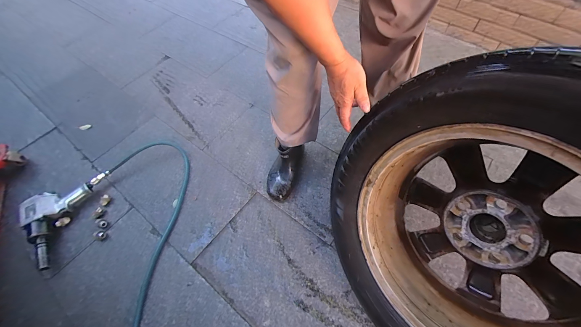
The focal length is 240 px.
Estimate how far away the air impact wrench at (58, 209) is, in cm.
78.5
